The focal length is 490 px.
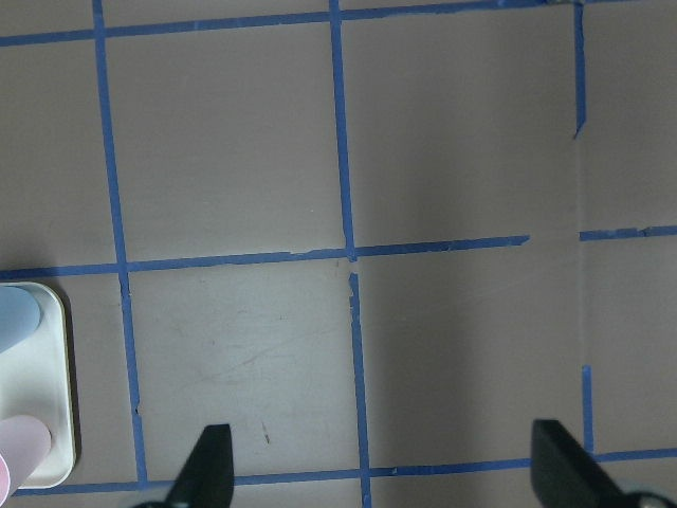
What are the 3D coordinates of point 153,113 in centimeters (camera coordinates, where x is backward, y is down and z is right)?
(-50.6, -14.7, -19.3)

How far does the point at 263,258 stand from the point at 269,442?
0.200 m

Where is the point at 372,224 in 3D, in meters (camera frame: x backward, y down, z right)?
(-0.513, -0.033, 0.033)

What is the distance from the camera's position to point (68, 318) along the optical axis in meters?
0.523

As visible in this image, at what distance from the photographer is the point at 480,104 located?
0.503 metres

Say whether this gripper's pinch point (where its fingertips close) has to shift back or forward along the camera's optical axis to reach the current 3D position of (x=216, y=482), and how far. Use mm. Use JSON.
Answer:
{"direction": "back", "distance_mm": 32}

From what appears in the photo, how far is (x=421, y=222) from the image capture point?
512 mm

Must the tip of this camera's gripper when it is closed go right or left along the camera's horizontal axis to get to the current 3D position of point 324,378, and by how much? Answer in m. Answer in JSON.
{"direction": "left", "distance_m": 0.031}

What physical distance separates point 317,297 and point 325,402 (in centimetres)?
11.4

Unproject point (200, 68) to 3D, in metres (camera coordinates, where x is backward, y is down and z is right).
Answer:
(-0.502, -0.192, -0.144)

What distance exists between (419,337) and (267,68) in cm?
32.1

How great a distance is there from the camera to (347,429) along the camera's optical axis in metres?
0.530

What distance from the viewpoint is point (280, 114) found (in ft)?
1.657

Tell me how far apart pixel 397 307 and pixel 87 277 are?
330 millimetres

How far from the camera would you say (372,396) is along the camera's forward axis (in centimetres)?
52.7

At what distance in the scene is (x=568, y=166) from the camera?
50.7cm

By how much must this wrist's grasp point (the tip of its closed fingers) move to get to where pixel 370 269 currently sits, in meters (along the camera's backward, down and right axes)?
(-0.356, -0.043, 0.018)

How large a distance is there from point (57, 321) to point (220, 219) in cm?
20.3

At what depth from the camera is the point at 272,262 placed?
51.7 cm

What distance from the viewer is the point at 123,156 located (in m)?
0.509

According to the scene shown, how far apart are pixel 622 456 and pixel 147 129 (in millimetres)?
614

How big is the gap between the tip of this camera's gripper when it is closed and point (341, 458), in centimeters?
40.6
